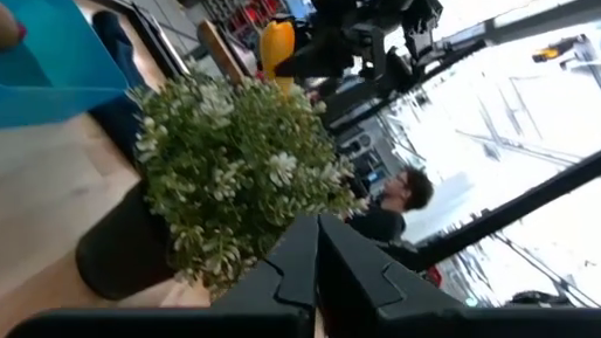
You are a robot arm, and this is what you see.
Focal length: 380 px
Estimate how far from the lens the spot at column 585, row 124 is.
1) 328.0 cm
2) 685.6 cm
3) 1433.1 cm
1
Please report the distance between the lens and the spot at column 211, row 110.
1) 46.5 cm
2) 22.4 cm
2
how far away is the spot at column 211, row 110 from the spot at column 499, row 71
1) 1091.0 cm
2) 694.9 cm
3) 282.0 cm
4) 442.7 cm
4
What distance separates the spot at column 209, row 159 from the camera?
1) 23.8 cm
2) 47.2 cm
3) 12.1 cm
1
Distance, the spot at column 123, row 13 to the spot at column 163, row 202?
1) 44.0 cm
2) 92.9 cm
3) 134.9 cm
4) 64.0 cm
4
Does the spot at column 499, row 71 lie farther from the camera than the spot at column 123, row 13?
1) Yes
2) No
1
